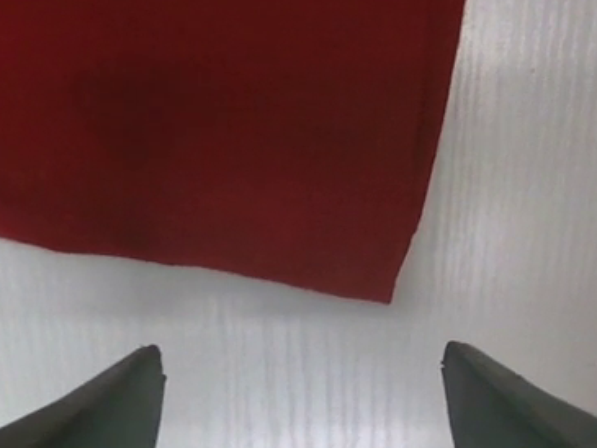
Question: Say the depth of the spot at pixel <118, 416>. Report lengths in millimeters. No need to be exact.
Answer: Approximately 111 mm

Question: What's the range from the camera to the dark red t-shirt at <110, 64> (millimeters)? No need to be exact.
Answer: Approximately 150 mm

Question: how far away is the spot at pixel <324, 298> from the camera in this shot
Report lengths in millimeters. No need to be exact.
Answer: Approximately 172 mm

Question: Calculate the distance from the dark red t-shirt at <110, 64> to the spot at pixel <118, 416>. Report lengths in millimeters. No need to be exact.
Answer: Approximately 82 mm

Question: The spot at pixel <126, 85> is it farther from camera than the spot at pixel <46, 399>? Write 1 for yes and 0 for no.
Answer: 0

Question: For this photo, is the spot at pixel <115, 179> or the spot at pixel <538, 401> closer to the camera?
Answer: The spot at pixel <538, 401>

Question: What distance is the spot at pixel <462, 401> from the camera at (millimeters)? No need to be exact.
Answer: Approximately 128 mm

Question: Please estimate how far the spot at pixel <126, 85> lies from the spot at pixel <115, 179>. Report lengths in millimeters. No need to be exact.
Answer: Approximately 23 mm

